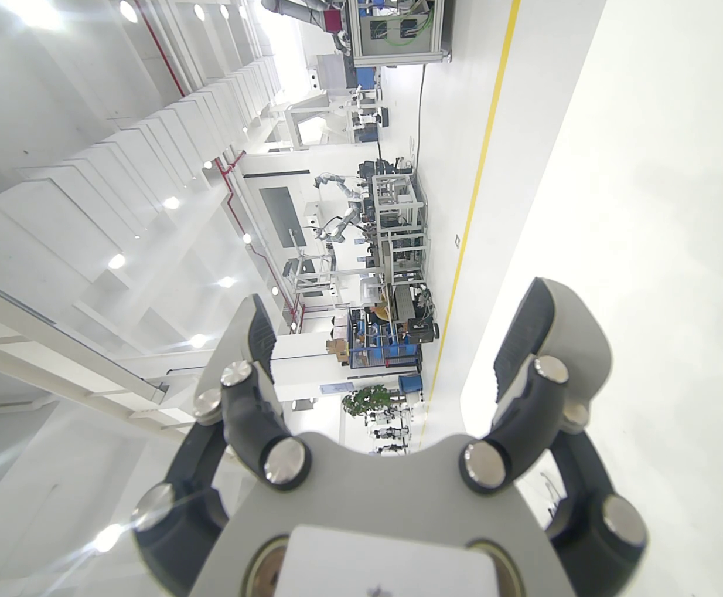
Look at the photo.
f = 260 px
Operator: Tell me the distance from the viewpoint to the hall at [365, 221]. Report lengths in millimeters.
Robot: 4237
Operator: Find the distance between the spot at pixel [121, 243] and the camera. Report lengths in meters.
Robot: 4.255
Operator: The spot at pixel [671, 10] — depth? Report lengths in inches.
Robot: 5.5
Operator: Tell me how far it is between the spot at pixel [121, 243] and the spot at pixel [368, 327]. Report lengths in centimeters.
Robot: 422.7
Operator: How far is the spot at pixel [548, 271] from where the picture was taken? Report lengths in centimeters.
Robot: 31.7
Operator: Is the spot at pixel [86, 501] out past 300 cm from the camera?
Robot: yes
